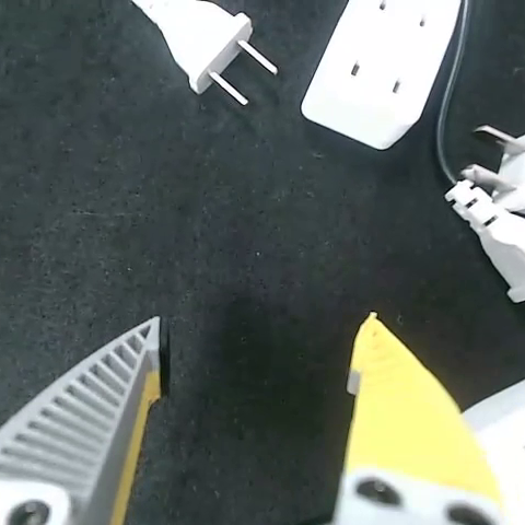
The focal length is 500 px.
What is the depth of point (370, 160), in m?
0.154
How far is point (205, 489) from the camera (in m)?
0.150
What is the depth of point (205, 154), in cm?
15.5
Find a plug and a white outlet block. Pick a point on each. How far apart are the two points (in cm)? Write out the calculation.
Plug: pixel (522, 185), depth ≈ 14.1 cm
White outlet block: pixel (375, 73), depth ≈ 13.3 cm
Gap in the image plane ≈ 5.3 cm
Depth gap = 14.1 - 13.3 = 0.8 cm
Total distance = √(gap in the image plane² + depth gap²) = √(5.3² + 0.8²) = 5.4 cm
